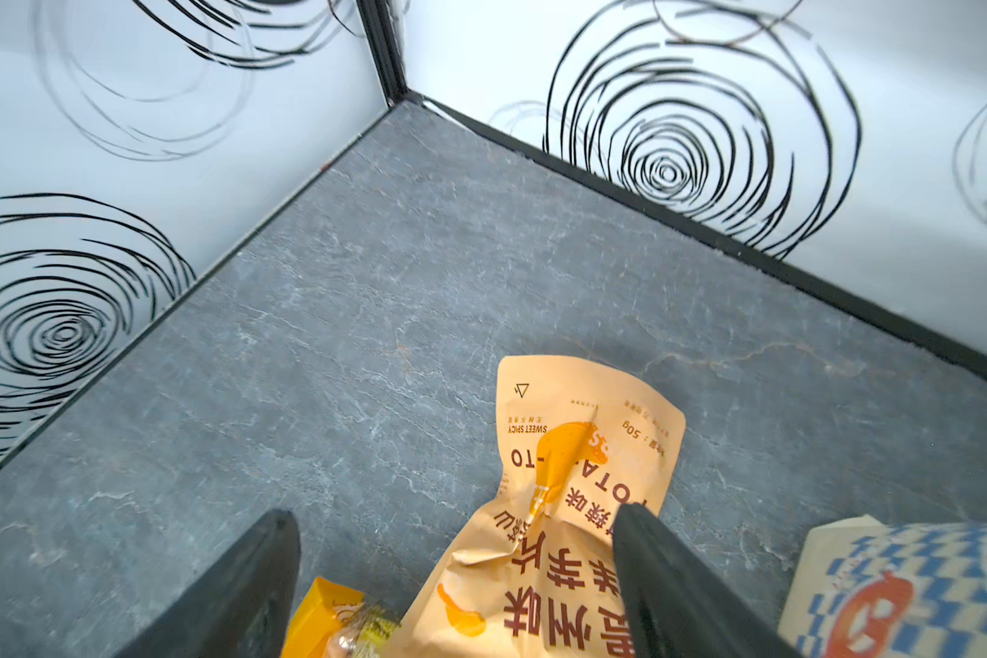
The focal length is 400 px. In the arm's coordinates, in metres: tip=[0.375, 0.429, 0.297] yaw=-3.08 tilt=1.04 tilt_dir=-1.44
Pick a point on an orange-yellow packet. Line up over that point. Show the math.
Orange-yellow packet: pixel (521, 591)
Spot straight below the gripper: (490, 554)
Offset right in the picture: about 0.019 m
Offset up in the picture: about -0.020 m
Picture right, in the arm's axes = (cos(yaw), sin(yaw)) = (cos(-3.08), sin(-3.08)) = (-0.998, -0.062)
Picture up, in the arm's axes = (-sin(yaw), cos(yaw)) = (0.062, -0.998)
Move = offset right * picture right + offset up * picture up = 0.019 * (-0.998, -0.062) + (-0.020) * (0.062, -0.998) = (-0.020, 0.019) m
Target = tip + move = (0.375, 0.429) + (-0.020, 0.019) = (0.355, 0.448) m
Distance to move = sqrt((-0.020)^2 + 0.019^2) = 0.028 m
Already lined up (within 0.02 m)? 0.028 >= 0.02, so no
